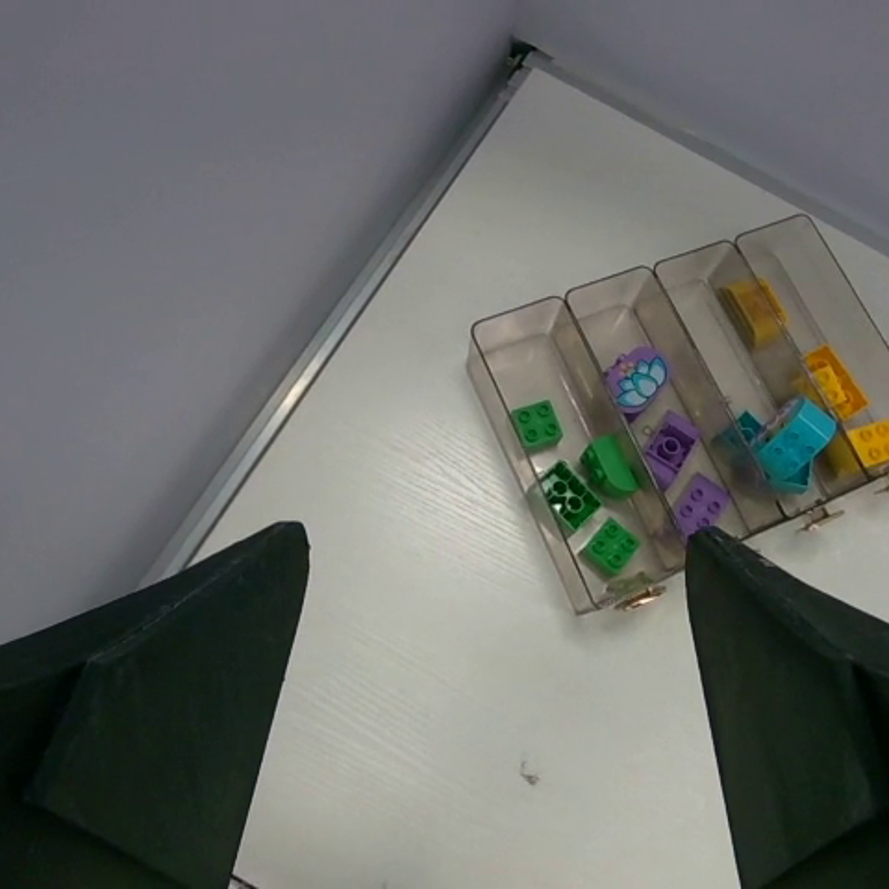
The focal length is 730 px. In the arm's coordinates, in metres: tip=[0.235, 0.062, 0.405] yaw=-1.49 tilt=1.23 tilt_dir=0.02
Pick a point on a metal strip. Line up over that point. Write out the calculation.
Metal strip: pixel (239, 463)
Going straight down, the gripper lands at: (425, 663)
Gap right in the image ≈ -0.146 m
Gap up in the image ≈ 0.144 m
Image right, in the arm's axes = (cos(yaw), sin(yaw)) = (cos(-1.49), sin(-1.49)) = (0.081, -0.997)
Image up, in the arm's axes = (-sin(yaw), cos(yaw)) = (0.997, 0.081)
Move = gap right × image right + gap up × image up = -0.146 × (0.081, -0.997) + 0.144 × (0.997, 0.081) = (0.132, 0.157) m
New position = tip + move = (0.235, 0.062) + (0.132, 0.157) = (0.367, 0.219) m
Distance to move = √(0.132² + 0.157²) = 0.205 m
Lined up already (within 0.02 m)? 0.205 ≥ 0.02, so no
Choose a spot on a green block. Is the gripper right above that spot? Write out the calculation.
Green block: pixel (536, 425)
Going straight down, the gripper lands at: (425, 663)
Gap right in the image ≈ 0.075 m
Gap up in the image ≈ 0.174 m
Image right, in the arm's axes = (cos(yaw), sin(yaw)) = (cos(-1.49), sin(-1.49)) = (0.081, -0.997)
Image up, in the arm's axes = (-sin(yaw), cos(yaw)) = (0.997, 0.081)
Move = gap right × image right + gap up × image up = 0.075 × (0.081, -0.997) + 0.174 × (0.997, 0.081) = (0.180, -0.061) m
New position = tip + move = (0.235, 0.062) + (0.180, -0.061) = (0.415, 0.001) m
Distance to move = √(0.180² + (-0.061)²) = 0.190 m
Lined up (within 0.02 m)? 0.190 ≥ 0.02, so no
